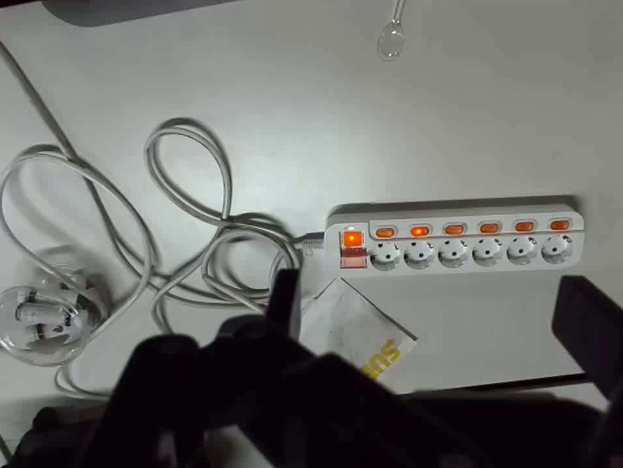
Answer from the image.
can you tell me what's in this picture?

a white power strip with orange switches lies on a pale surface beside a loosely looped cable, a paper packet with yellow lettering and a clear round container, with dark gripper parts along the bottom.

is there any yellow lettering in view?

yes, there is

depth from camera for the spot at (566, 56)

~0.519 m

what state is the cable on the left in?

loosely looped and tangled

